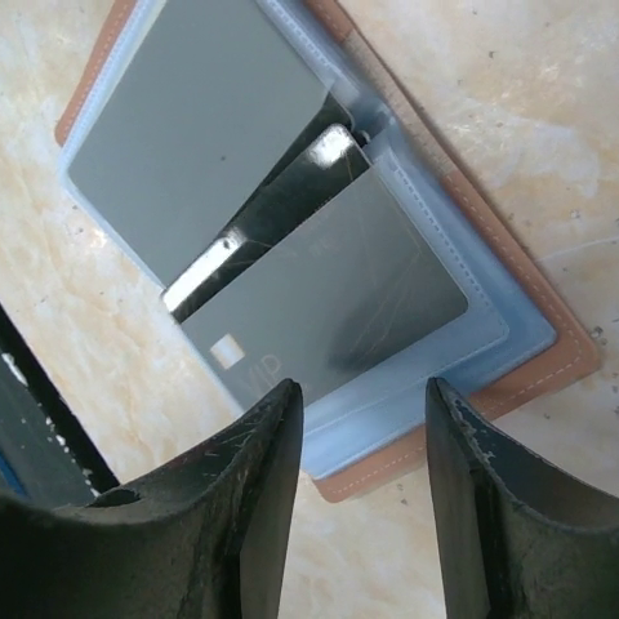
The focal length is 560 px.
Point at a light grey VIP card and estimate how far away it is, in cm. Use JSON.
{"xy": [344, 295], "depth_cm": 14.9}
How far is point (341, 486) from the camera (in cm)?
18.1
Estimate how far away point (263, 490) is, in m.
0.090
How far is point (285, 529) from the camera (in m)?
0.114
